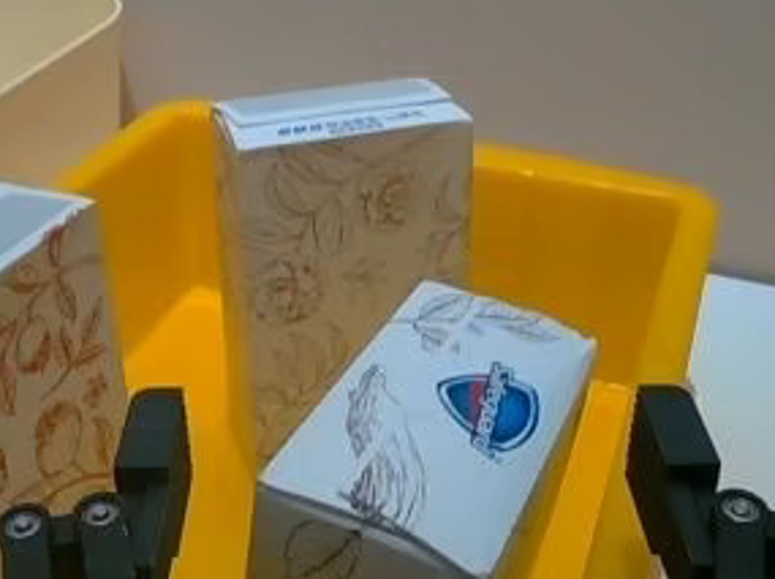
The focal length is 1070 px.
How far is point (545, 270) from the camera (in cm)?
32.1
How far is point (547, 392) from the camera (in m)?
0.170
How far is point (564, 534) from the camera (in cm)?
27.4
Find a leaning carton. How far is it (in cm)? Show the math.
Location: (422, 444)
Opposite edges: (292, 434), (512, 540)
Span in pixels = √((512 - 292)² + (540 - 434)²) = 244 px
True span ≈ 3.5 cm
Depth = focal length × true span / span in pixels = 1070 × 3.5 / 244 = 15.3 cm
